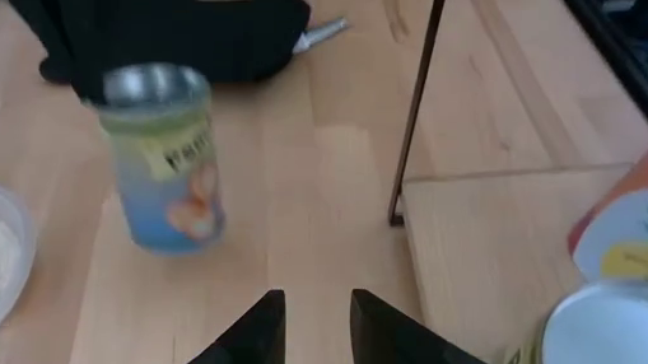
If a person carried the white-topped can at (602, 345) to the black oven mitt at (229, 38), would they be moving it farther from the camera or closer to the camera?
farther

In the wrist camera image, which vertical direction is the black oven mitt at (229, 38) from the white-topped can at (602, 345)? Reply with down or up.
up

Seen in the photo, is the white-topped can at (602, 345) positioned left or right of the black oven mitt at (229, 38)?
right

